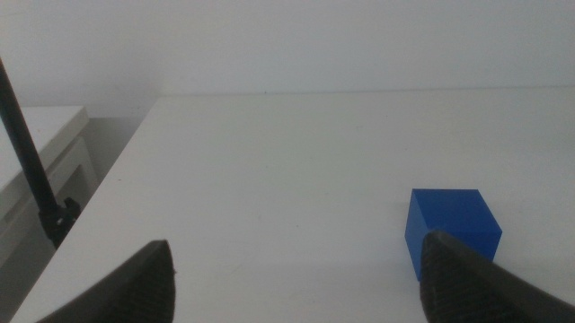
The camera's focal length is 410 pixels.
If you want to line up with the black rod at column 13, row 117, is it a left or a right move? left
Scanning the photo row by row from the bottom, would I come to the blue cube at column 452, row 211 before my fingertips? no
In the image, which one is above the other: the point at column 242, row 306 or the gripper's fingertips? the gripper's fingertips
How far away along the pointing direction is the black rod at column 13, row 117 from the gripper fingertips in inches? 11.5 inches
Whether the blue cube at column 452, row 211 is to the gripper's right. yes
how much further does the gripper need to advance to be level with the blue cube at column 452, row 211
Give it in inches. 6.5 inches
